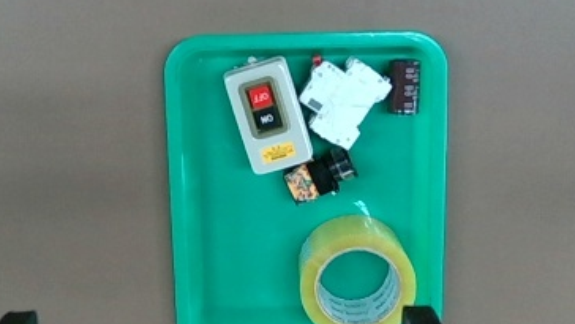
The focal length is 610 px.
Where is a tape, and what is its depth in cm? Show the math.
Pixel: (368, 318)
Endpoints: (300, 278), (414, 278)
Apparent size = 414 - 300 = 114 px
True size ≈ 10.7 cm
Depth = focal length * true size / apparent size = 610 * 10.7 / 114 = 57.3 cm
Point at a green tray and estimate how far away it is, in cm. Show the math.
Pixel: (237, 225)
Endpoints: (171, 197), (444, 197)
Apparent size = 444 - 171 = 273 px
True size ≈ 26.5 cm
Depth = focal length * true size / apparent size = 610 * 26.5 / 273 = 59.2 cm
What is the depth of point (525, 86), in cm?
59.5
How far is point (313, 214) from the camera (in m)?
0.62
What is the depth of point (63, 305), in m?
0.64
